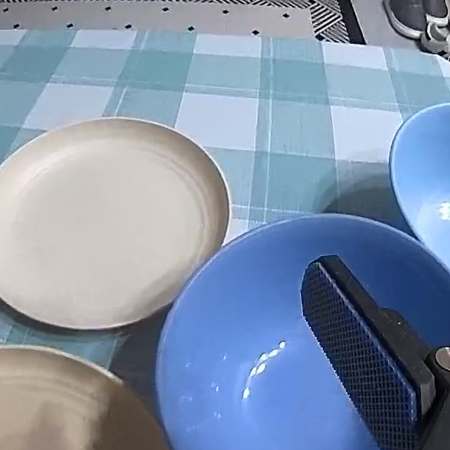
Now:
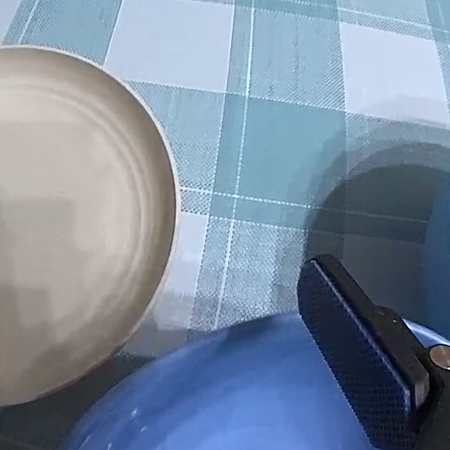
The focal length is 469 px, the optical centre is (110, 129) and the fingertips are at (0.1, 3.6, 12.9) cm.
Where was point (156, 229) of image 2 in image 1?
[214, 235]
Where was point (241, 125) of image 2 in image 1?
[266, 170]
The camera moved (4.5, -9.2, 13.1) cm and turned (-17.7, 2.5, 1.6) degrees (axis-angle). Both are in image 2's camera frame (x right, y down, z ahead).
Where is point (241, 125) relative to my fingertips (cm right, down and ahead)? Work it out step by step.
Same point in image 1: (266, 170)
Lens distortion: small
Without the rotation = (266, 170) rotated by (17.7, -2.5, -1.6) degrees = (246, 20)
Shift in y = 20 - 125 = -105 px
Pixels from centre = 20 - 129 = -109 px
Depth = (focal length · move down - pixels from centre · move ahead) / shift = (469 · (-9.2) - (-109) · 13.1) / (-105) = (-4314.8 - (-1427.9)) / (-105) = -2886.9 / (-105) = 27.5 cm
Right of the camera ≈ 7.9 cm
Down from the camera ≈ -0.2 cm
Offset = (right, down, depth) - fingertips = (7.9, -0.2, 27.5) - (0.1, 3.6, 12.9) = (7.8, -3.8, 14.6) cm
If I closed now, would that point be between the fingertips? no
